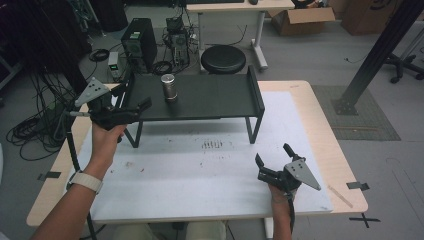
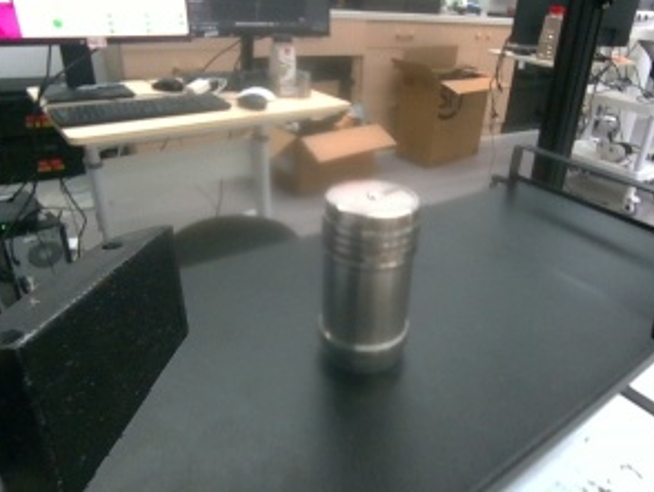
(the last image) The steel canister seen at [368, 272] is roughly 37 mm across.
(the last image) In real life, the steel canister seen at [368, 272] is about 85 mm long.
